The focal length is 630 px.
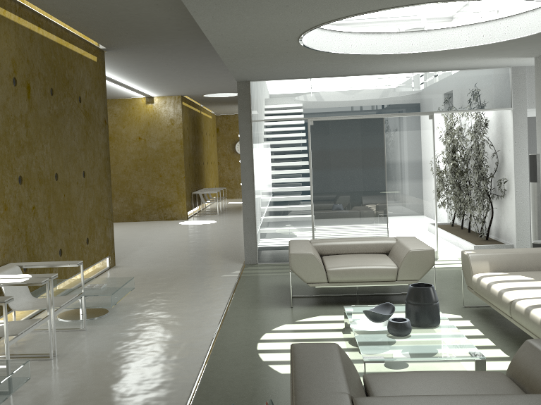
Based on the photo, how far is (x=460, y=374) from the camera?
3278 mm

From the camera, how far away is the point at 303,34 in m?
5.76

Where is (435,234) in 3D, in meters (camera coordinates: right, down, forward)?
(2.37, 0.45, 9.16)

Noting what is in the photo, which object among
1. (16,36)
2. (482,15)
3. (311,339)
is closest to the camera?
(311,339)

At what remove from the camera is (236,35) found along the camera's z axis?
567 cm

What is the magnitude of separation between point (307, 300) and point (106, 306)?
215cm

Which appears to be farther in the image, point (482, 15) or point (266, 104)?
point (266, 104)

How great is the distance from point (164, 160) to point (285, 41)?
35.2 feet

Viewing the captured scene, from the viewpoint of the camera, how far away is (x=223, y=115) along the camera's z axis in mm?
24167

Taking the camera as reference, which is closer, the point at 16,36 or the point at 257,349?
the point at 257,349

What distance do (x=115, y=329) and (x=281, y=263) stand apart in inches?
146

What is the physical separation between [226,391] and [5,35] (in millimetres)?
4110

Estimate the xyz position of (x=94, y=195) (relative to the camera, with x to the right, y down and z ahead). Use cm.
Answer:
(-247, -10, 865)

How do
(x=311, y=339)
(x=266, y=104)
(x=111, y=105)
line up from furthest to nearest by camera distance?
(x=111, y=105) → (x=266, y=104) → (x=311, y=339)

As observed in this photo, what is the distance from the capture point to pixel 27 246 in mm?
6378

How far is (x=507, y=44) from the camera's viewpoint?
702cm

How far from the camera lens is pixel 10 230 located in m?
5.98

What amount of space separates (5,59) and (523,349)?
519 centimetres

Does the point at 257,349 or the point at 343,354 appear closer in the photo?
the point at 343,354

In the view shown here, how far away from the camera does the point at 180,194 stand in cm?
1644

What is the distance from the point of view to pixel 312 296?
277 inches

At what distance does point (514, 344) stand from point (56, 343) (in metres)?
3.72

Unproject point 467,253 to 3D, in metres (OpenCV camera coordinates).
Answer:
(1.88, 0.48, 6.12)
